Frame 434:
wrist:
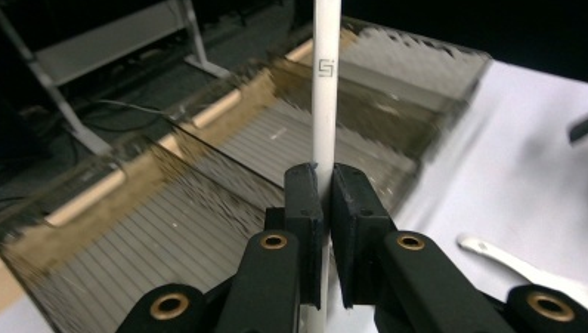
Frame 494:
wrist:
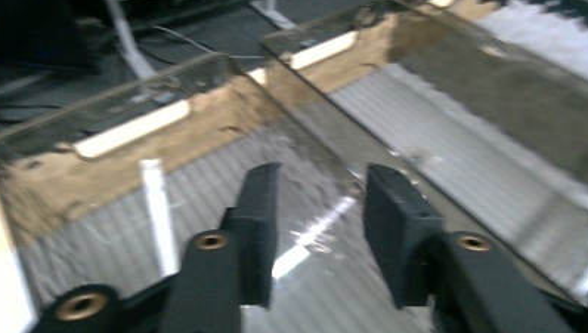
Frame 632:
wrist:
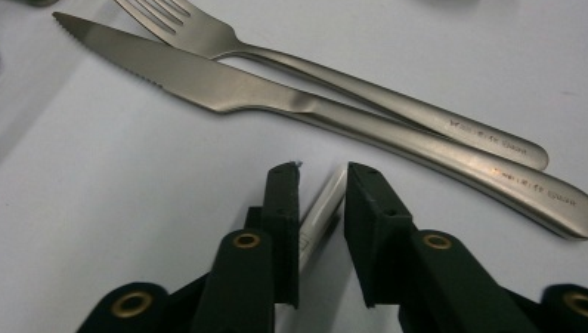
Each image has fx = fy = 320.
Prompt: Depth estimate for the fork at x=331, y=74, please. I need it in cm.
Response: About 13.3 cm

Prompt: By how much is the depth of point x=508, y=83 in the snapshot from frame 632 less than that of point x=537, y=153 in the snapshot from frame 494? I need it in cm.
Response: 14.7 cm

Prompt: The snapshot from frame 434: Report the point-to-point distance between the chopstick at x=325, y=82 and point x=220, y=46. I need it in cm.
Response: About 216.2 cm

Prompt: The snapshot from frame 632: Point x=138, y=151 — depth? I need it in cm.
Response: About 12.2 cm

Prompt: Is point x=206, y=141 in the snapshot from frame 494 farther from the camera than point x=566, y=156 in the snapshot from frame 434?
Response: Nope

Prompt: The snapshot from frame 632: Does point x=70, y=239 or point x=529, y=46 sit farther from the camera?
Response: Point x=529, y=46

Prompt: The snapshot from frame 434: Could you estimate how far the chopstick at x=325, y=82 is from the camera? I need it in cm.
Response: About 9.8 cm

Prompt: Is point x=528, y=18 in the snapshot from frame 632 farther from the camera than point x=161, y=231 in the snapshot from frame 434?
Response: Nope

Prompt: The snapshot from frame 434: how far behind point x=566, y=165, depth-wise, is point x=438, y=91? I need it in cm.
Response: About 10.5 cm

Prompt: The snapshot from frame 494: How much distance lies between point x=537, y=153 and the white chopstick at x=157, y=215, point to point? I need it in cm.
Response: About 32.5 cm

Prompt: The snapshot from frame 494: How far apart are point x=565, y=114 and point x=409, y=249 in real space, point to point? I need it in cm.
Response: About 26.5 cm

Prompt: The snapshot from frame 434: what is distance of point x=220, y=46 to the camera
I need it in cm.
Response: About 206.9 cm

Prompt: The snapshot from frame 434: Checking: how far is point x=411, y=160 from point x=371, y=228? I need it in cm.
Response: About 34.1 cm

